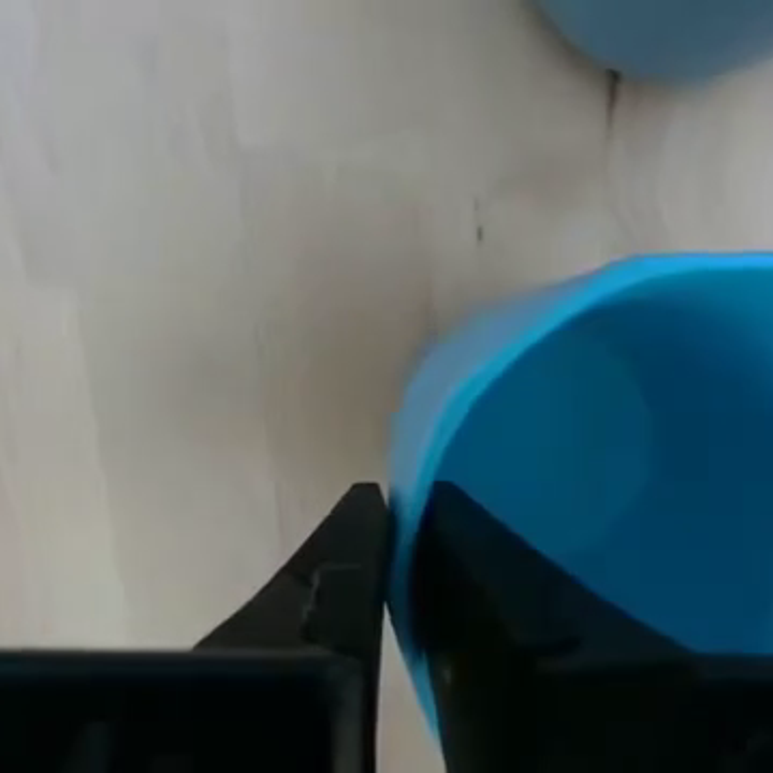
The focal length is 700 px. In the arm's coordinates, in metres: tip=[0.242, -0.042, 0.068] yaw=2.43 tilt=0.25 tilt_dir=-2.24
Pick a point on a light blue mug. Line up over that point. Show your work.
Light blue mug: pixel (698, 473)
Where the gripper would land: (378, 436)
Gap right in the picture ≈ 0.071 m
Gap up in the picture ≈ -0.003 m
Picture right, in the arm's axes = (cos(yaw), sin(yaw)) = (cos(2.43), sin(2.43)) = (-0.757, 0.653)
Picture up, in the arm's axes = (-sin(yaw), cos(yaw)) = (-0.653, -0.757)
Move = gap right × picture right + gap up × picture up = 0.071 × (-0.757, 0.653) + (-0.003) × (-0.653, -0.757) = (-0.052, 0.049) m
New position = tip + move = (0.242, -0.042) + (-0.052, 0.049) = (0.190, 0.007) m
Distance to move = √((-0.052)² + 0.049²) = 0.071 m
Lined up before the move (within 0.02 m)? 0.071 ≥ 0.02, so no
